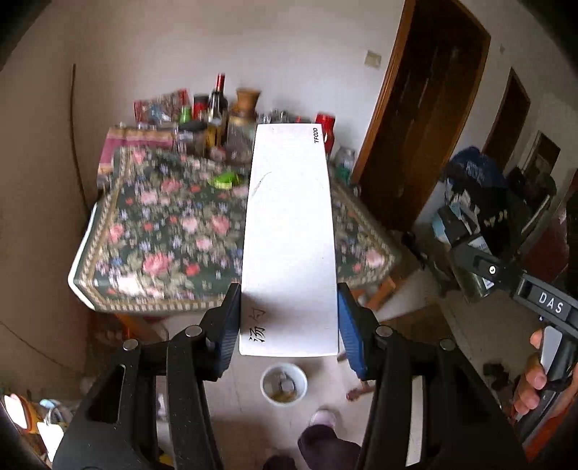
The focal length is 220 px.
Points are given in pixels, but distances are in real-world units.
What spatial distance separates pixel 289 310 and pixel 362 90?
114.9cm

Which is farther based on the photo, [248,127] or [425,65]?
[425,65]

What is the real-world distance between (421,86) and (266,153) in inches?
77.80

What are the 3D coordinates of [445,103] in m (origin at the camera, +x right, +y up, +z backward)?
(1.206, 0.991, -1.167)

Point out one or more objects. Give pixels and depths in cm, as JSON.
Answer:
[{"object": "floral-clothed table", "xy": [173, 231], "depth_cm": 43.3}]

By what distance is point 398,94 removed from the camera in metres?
1.52

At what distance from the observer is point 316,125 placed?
152mm

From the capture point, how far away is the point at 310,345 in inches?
3.94

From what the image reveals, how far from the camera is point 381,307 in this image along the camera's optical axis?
1.23 metres

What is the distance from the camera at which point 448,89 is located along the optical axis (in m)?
1.09

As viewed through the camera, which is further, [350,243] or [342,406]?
[342,406]

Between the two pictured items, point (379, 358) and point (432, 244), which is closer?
point (379, 358)

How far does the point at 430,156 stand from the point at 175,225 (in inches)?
71.75

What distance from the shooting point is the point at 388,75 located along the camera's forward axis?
0.83 metres

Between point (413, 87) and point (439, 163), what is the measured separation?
699 mm

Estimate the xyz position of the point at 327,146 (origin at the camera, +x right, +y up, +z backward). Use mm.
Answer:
(127, 286, -695)

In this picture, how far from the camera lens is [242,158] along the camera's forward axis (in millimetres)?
711

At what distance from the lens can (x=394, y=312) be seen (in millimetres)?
1222
